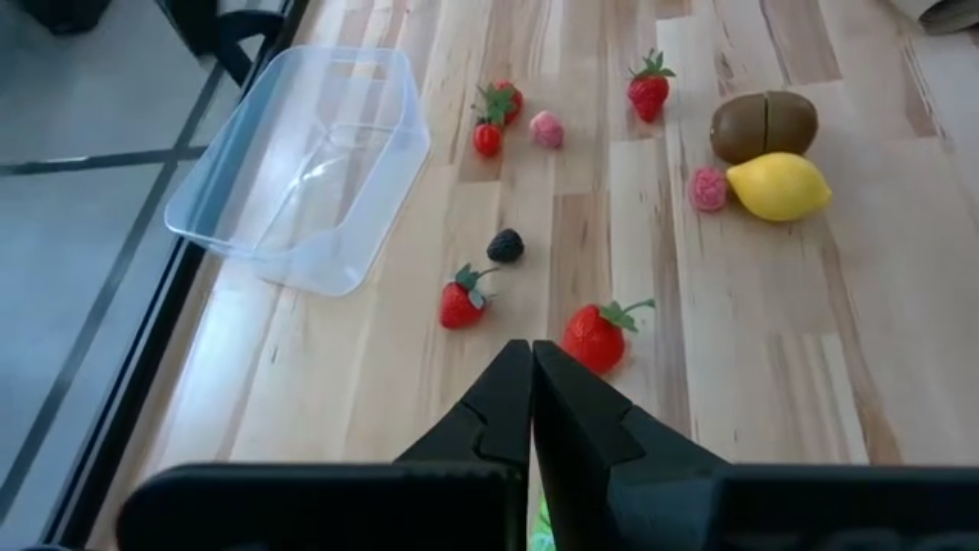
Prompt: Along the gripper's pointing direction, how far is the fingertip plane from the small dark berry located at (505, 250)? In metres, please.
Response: 0.240 metres

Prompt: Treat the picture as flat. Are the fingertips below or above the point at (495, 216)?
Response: below

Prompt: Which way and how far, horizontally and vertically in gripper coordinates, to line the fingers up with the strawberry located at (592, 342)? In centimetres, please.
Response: right by 4.7 centimetres and down by 7.7 centimetres

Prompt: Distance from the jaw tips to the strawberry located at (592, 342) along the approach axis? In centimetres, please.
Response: 16.3 centimetres

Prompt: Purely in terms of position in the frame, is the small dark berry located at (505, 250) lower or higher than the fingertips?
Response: higher

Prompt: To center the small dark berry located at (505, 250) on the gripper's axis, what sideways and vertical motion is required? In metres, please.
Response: left by 0.003 metres and down by 0.044 metres

